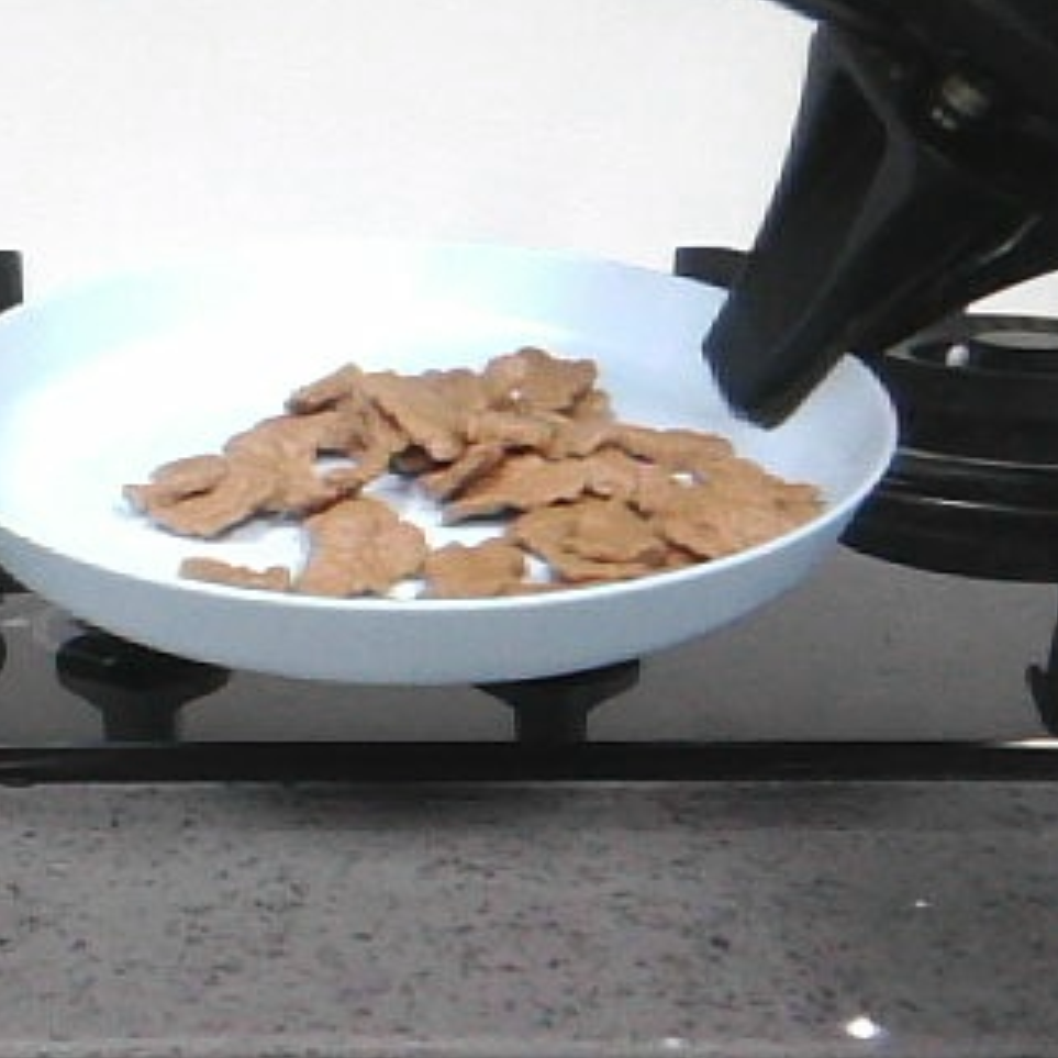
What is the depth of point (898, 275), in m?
0.309
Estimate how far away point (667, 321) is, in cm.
36.8
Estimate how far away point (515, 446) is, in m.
0.301
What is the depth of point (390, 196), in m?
0.760
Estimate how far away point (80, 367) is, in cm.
36.1
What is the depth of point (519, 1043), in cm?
23.2
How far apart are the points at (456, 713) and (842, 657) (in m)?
0.201
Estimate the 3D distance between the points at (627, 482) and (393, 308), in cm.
11.7
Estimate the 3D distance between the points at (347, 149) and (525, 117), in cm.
8.3
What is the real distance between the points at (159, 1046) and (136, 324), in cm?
20.1
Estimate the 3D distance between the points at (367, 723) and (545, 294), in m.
0.491
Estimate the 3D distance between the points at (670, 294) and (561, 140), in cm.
42.8
